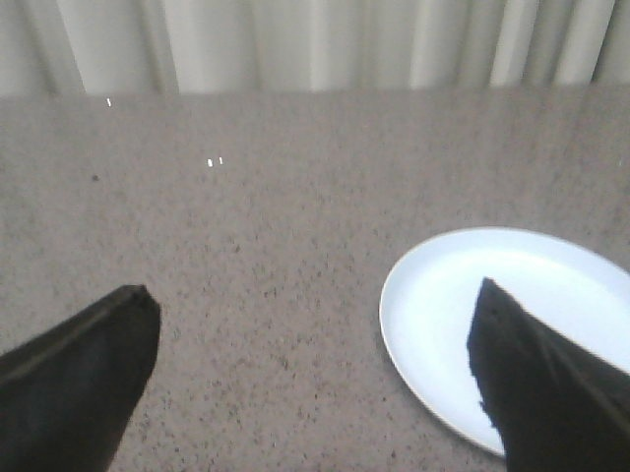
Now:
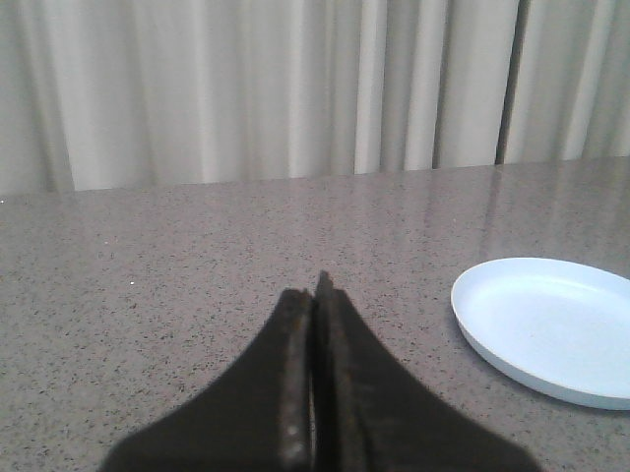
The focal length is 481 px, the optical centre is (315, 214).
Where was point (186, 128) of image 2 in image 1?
[296, 24]
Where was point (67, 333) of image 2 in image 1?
[170, 281]
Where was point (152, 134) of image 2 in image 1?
[258, 30]
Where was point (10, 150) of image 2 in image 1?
[113, 46]
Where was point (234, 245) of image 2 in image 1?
[344, 181]
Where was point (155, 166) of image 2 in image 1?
[260, 68]
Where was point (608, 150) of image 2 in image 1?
out of view
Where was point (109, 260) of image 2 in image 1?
[212, 188]
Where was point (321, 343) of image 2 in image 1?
on the gripper
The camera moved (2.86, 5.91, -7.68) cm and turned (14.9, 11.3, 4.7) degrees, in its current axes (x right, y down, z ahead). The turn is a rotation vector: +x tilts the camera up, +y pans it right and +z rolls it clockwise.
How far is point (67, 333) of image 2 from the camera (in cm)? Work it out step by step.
Match in image 1: (170, 281)
Lens distortion: small
Without the rotation = (170, 281) rotated by (-14.9, -11.3, -4.7) degrees = (53, 448)
Shift in y = 448 - 333 = 115 px
Pixels from centre = 448 - 214 = 234 px
Depth = (focal length * move down - pixels from centre * move ahead) / shift = (481 * 5.91 - 234 * (-7.68)) / 115 = (2842.71 - (-1797.12)) / 115 = 4639.83 / 115 = 40.3 cm
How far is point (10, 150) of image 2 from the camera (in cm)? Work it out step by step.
Match in image 1: (113, 46)
Lens distortion: small
Without the rotation = (113, 46) rotated by (-14.9, -11.3, -4.7) degrees = (-5, 189)
Shift in y = 189 - 150 = 39 px
Pixels from centre = 189 - 214 = -25 px
Depth = (focal length * move down - pixels from centre * move ahead) / shift = (481 * 5.91 - (-25) * (-7.68)) / 39 = (2842.71 - 192) / 39 = 2650.71 / 39 = 68.0 cm
